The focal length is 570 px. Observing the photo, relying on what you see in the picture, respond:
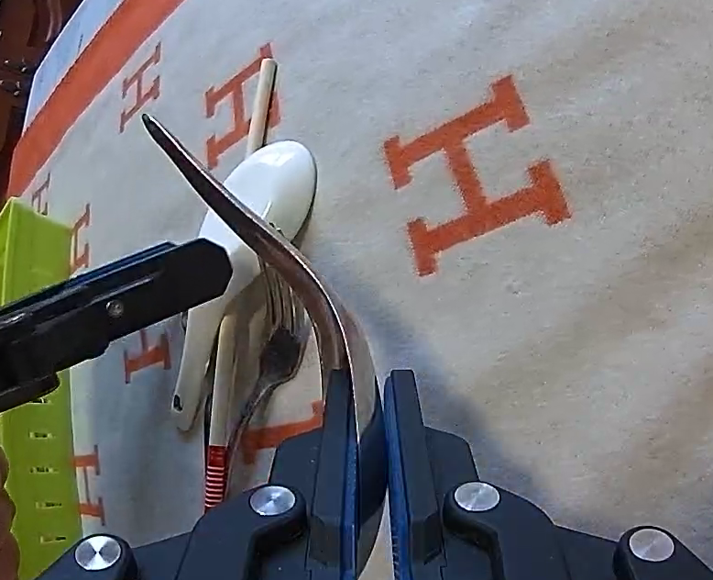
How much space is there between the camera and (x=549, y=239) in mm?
130

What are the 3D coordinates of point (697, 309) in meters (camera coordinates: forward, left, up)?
(0.105, -0.073, -0.005)

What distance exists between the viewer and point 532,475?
125mm

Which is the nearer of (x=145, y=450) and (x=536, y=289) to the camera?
(x=536, y=289)

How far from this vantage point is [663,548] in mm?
64

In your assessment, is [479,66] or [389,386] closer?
[389,386]

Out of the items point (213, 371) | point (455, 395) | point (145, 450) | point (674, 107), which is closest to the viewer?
point (674, 107)

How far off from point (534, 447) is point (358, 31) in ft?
0.482

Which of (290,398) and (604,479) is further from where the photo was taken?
(290,398)

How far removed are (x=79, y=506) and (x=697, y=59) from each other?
35.3 centimetres

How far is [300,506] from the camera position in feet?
0.259

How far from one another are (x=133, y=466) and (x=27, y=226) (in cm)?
17.1

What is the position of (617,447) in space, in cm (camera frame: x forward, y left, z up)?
(11.3, -5.7, -3.6)

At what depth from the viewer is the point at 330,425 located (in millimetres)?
99

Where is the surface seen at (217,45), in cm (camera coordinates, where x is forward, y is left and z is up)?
(24.7, 6.7, 11.6)

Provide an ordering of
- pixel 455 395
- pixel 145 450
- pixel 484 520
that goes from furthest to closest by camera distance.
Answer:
pixel 145 450 > pixel 455 395 > pixel 484 520

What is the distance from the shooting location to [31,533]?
0.839ft

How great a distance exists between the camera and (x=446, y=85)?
0.513ft

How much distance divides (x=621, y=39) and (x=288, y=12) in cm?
14.3

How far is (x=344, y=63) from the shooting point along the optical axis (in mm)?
187

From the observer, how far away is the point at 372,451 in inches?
4.36

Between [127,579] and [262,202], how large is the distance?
0.138 metres
